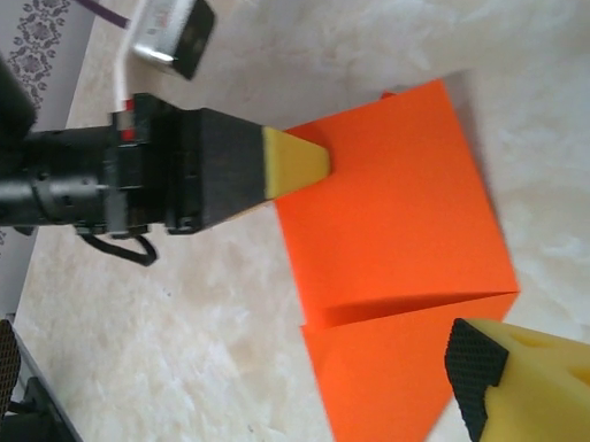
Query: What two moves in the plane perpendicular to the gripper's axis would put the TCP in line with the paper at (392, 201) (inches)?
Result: Move the gripper 3.1 inches right and 1.5 inches down.
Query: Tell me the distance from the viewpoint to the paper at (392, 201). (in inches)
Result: Maybe 8.7 inches.
